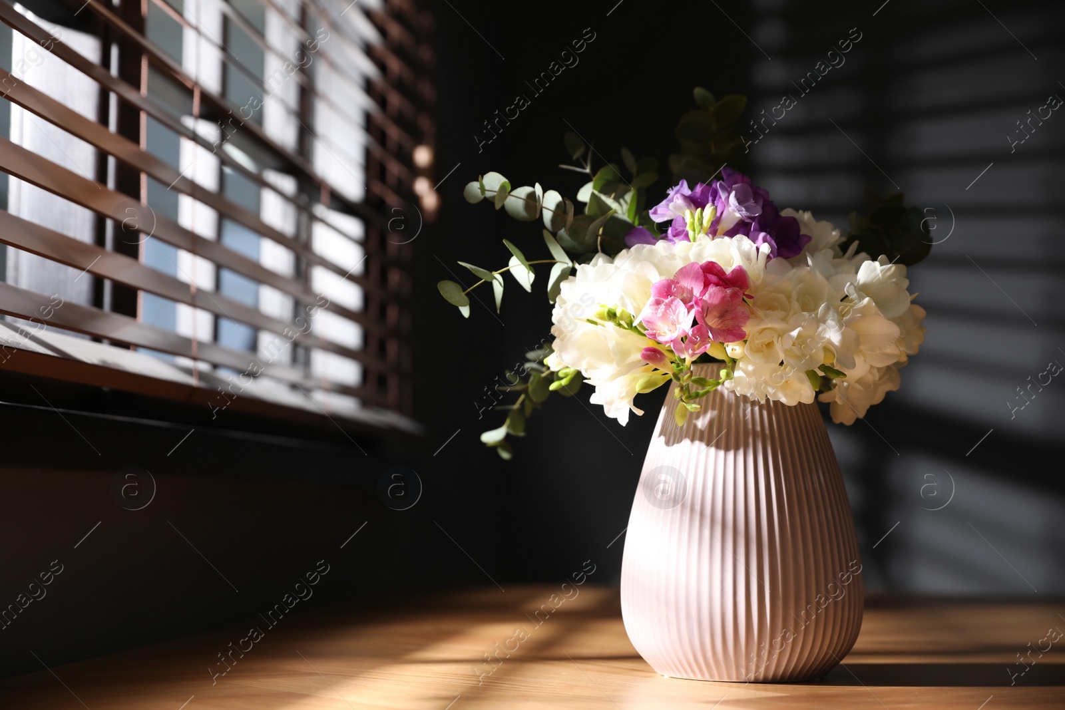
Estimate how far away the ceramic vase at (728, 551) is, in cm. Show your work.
Endpoints: (722, 386), (722, 680)
True size ≈ 25.8 cm
Size in pixels = 680 - 386 = 294 px
Focal length ≈ 850 px
Depth = focal length * true size / size in pixels = 850 * 25.8 / 294 = 74.6 cm
